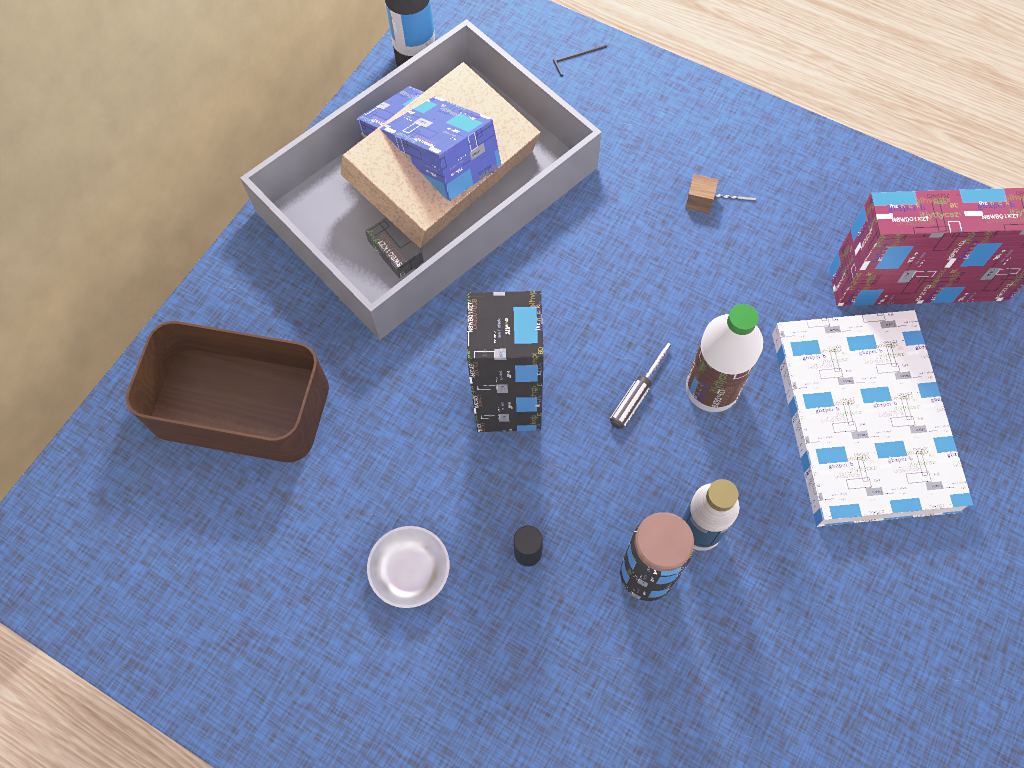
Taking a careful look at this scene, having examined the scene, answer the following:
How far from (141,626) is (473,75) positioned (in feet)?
2.595

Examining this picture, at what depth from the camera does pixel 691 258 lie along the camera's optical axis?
1.227 metres

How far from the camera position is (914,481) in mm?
1072

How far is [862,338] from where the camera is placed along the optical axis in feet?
3.756

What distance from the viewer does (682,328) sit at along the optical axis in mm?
1187

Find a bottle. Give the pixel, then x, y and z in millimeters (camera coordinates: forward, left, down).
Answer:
(712,513), at (973, -204, 132)

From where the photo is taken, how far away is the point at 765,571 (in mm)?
1063

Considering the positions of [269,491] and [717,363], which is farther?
[269,491]

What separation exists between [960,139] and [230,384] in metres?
1.644

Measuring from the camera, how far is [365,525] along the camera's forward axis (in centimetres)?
109.1

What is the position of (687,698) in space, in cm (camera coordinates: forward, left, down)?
(101.0, -18.6, 33.3)

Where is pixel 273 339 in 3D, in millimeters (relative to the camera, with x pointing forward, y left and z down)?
(1106, 276, -52)

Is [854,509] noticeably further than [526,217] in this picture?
No

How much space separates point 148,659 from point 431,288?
1.748 feet

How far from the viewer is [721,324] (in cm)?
101.6

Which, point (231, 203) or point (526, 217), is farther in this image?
point (231, 203)

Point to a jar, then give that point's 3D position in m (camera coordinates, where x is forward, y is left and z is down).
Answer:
[656, 556], at (0.918, -0.139, 0.166)

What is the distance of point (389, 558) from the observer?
1.070 metres

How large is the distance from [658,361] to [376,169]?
0.420 meters
